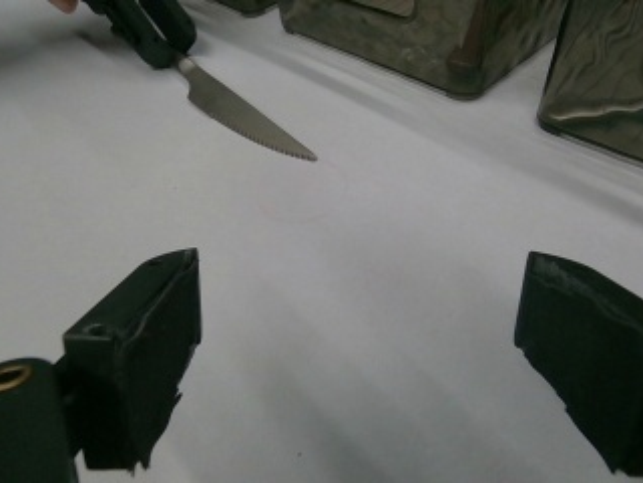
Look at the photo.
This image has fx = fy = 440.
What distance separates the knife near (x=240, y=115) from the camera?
23.2 centimeters
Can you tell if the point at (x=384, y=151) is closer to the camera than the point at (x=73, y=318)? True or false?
false
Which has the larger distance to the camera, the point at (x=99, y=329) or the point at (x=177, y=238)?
the point at (x=177, y=238)
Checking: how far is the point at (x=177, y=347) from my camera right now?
8.1 centimeters
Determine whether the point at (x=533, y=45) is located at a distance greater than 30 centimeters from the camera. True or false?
false
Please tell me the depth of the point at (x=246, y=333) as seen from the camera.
14.7 centimeters
